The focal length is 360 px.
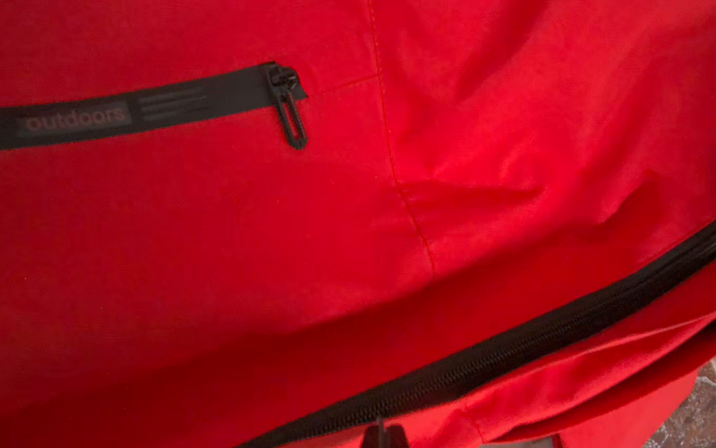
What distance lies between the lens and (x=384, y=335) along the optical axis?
146 mm

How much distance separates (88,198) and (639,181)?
241mm

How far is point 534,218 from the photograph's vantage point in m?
0.16

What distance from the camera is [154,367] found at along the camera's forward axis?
150 millimetres

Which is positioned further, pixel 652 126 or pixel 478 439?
pixel 652 126

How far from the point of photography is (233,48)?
15.0 cm

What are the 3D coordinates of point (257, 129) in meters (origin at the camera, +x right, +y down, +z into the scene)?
(-0.041, -0.036, 0.155)

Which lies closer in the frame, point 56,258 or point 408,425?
point 408,425

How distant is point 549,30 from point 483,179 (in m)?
0.06

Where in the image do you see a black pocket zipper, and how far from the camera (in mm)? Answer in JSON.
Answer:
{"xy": [100, 115], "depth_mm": 145}

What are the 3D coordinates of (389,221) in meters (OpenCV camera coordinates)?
(0.015, -0.001, 0.161)

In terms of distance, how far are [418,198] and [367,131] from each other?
0.119 feet

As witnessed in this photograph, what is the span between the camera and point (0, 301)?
141mm

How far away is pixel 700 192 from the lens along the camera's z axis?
158 millimetres

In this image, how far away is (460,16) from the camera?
0.493ft

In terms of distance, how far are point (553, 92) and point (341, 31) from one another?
97 mm

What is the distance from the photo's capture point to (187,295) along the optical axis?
152 millimetres
